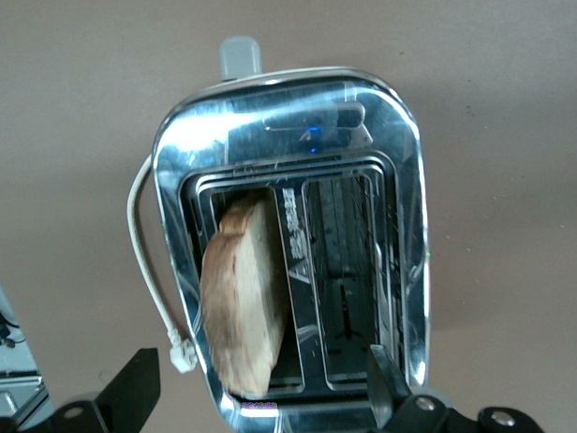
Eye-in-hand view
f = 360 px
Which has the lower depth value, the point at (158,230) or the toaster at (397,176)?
The toaster at (397,176).

